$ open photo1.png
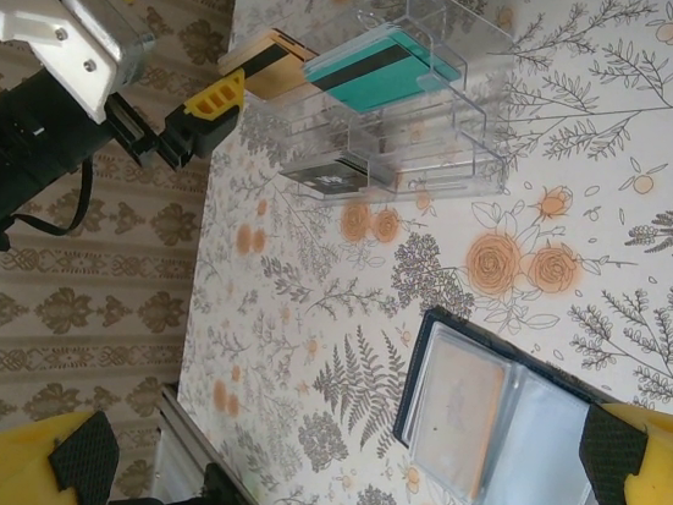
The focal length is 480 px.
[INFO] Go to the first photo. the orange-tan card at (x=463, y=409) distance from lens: 30.3 cm.
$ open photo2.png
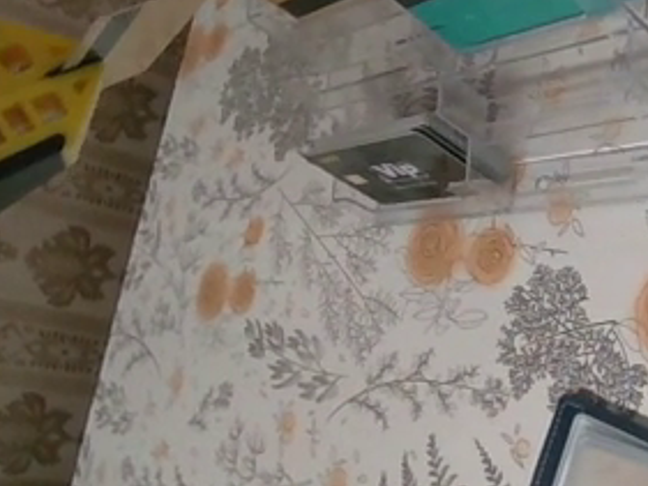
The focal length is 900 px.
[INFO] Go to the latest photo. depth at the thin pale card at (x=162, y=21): 35.7 cm.
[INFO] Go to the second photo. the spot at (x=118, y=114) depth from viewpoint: 79.5 cm.
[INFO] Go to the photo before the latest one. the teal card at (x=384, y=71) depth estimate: 28.9 cm.
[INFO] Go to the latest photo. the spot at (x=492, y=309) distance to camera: 40.2 cm.
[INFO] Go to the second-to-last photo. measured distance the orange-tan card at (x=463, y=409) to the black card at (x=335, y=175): 20.2 cm.
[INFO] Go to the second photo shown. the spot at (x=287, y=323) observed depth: 53.5 cm.
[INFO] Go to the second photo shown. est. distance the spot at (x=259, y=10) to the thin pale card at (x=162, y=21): 30.1 cm.
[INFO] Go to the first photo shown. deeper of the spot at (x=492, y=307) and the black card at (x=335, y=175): The black card at (x=335, y=175).
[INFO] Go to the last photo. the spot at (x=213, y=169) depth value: 65.7 cm.
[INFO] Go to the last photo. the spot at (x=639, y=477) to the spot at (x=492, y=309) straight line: 11.4 cm.
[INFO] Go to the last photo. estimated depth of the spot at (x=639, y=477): 30.8 cm.
